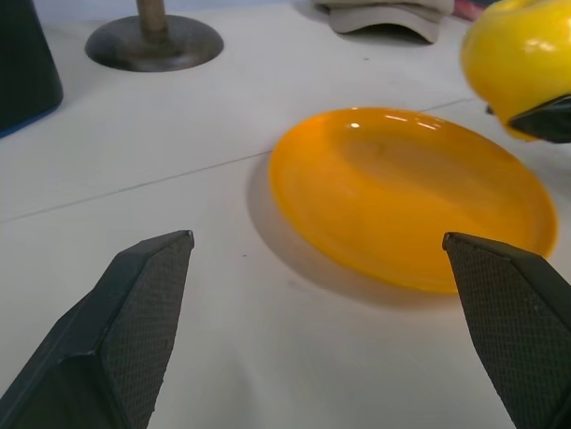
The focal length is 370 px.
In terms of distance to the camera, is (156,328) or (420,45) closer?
(156,328)

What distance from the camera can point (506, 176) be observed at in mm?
288

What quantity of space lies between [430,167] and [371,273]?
144 mm

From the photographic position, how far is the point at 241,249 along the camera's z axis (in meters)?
0.237

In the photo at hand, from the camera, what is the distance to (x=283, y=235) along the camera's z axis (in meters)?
0.246

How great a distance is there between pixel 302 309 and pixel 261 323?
0.080 ft

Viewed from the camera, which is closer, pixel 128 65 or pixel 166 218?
pixel 166 218

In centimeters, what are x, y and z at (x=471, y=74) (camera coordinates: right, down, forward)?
(12.1, -9.2, 23.9)

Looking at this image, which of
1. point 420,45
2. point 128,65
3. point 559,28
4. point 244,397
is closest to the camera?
point 244,397

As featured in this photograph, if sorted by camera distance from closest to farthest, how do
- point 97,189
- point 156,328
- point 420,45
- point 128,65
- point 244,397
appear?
point 156,328, point 244,397, point 97,189, point 128,65, point 420,45

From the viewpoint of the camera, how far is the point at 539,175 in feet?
1.048

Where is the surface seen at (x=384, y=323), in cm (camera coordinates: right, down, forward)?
(5.4, 6.0, 20.1)

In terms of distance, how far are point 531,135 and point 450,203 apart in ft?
0.224

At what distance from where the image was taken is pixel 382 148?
0.320 m

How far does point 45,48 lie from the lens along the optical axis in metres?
0.312

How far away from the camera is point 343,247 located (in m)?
0.227

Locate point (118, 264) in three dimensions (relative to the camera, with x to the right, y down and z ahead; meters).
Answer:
(-0.034, 0.010, 0.074)

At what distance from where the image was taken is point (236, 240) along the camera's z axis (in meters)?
0.242

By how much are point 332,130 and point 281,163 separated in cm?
8.0

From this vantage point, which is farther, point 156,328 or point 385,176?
point 385,176

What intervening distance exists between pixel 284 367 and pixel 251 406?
24 millimetres

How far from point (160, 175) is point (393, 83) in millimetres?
296

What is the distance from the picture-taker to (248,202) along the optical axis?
0.884 ft
